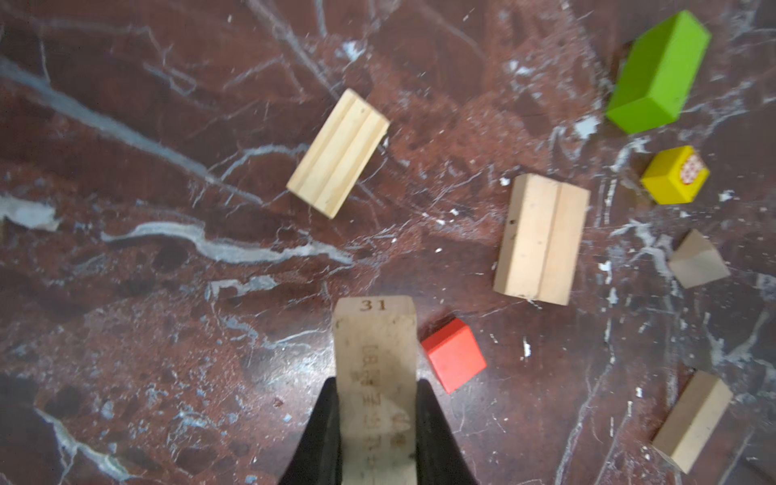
How wide is the red cube at column 451, row 347 where the fingers would close on it? Report lengths in centimeters. approx. 3.1cm
Of the lettered plank at column 376, row 322 and the red cube at column 451, row 347, which has the smaller depth? the lettered plank
What depth does the camera see the yellow cube at column 675, row 177 at? Report lengths in centimeters. approx. 19.8cm
